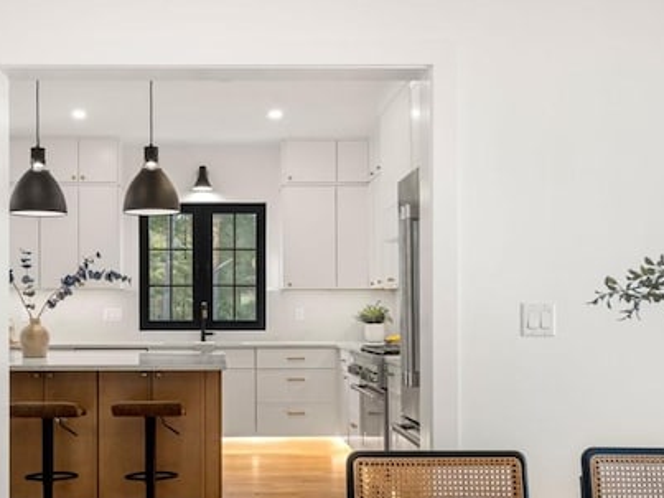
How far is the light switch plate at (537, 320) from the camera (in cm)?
294.9
